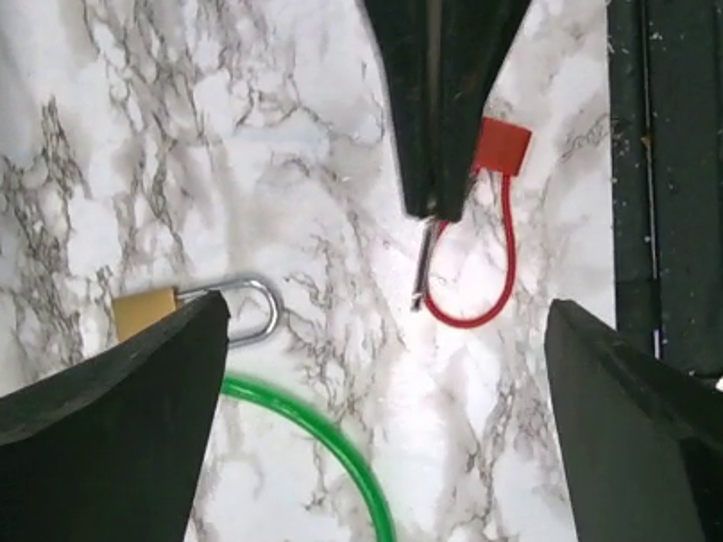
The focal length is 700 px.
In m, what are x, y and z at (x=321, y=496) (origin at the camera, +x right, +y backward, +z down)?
(-0.028, -0.515, 0.161)

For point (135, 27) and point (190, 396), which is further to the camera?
point (135, 27)

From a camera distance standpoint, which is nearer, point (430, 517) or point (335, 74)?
point (335, 74)

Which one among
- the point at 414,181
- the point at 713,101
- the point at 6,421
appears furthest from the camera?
the point at 713,101

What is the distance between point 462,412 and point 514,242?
12.4 centimetres

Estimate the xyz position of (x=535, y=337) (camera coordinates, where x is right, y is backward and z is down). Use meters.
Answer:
(0.117, -0.465, 0.044)

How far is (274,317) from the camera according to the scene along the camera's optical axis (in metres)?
0.132

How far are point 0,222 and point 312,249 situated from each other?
0.227m

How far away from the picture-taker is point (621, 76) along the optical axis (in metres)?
0.430

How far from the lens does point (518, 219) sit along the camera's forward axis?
17.90 inches

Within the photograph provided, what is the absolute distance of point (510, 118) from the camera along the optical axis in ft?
1.456

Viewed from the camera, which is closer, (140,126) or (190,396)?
(190,396)

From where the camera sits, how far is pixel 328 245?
48.0 cm

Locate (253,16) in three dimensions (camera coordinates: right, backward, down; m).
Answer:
(-0.071, -0.460, -0.168)

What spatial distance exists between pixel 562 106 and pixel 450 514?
0.292 m

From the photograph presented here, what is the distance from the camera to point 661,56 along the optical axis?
42.3 cm

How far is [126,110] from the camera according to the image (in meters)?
0.486

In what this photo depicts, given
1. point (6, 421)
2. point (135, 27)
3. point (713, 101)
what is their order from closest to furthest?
point (6, 421)
point (713, 101)
point (135, 27)

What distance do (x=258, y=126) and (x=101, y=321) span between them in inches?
7.17

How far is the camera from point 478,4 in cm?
11.2

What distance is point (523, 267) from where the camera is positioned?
18.11 inches

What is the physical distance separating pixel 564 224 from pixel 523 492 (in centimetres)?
39.1

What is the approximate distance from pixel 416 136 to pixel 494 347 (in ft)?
0.151
